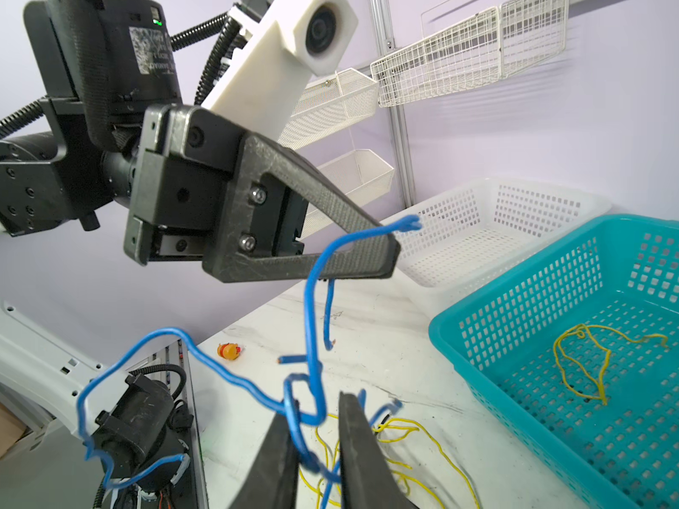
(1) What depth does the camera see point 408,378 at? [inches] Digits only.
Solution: 17.1
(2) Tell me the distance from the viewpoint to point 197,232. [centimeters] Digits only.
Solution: 13.1
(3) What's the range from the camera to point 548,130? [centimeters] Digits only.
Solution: 54.3
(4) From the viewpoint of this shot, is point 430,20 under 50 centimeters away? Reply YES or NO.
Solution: NO
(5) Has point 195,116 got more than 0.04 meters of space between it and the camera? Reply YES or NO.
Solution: YES
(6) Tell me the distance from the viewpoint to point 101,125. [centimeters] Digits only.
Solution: 14.9
